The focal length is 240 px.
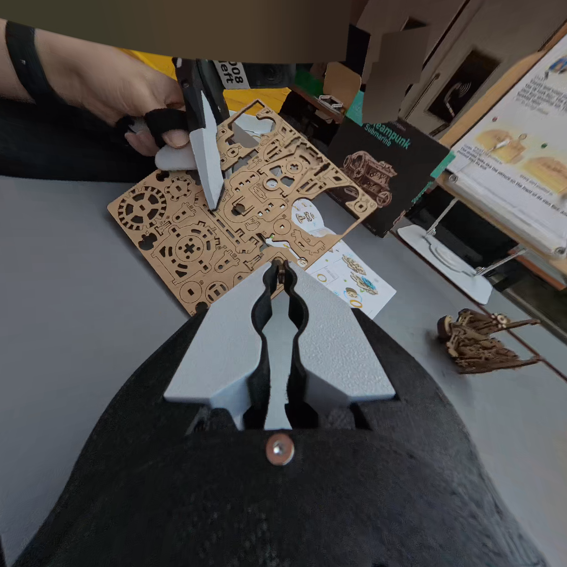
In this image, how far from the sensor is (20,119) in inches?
8.85

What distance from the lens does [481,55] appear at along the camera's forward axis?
3.215 meters

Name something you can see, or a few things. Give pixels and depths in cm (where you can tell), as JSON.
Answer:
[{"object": "dark kit box", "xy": [383, 172], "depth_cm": 42.0}, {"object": "partly built wooden model", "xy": [472, 340], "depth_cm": 27.1}, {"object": "grey table", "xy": [61, 276], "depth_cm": 17.0}, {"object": "sheet", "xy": [190, 245], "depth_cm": 20.2}, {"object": "thin dark wooden stick", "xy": [279, 271]}, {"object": "stand", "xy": [442, 260], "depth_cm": 51.4}]

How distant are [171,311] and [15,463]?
105mm

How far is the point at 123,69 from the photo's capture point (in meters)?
0.204

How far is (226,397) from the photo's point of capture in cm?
6.5

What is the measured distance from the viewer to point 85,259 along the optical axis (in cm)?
18.5

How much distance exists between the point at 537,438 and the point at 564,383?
0.206m

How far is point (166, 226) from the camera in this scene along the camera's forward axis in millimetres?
207

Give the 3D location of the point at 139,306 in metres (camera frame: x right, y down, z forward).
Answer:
(-0.109, 0.017, 0.179)

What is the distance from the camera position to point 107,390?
0.458 feet

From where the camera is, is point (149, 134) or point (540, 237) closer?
point (149, 134)

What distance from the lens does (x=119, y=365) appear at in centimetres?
15.0

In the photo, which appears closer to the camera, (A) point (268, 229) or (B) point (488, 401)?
(A) point (268, 229)

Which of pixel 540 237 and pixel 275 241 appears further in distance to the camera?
pixel 540 237

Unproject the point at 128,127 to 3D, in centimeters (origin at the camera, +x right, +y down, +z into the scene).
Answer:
(-15.8, -15.9, 24.3)

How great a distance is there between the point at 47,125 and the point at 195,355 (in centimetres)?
31.7

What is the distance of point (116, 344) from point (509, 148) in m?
0.605
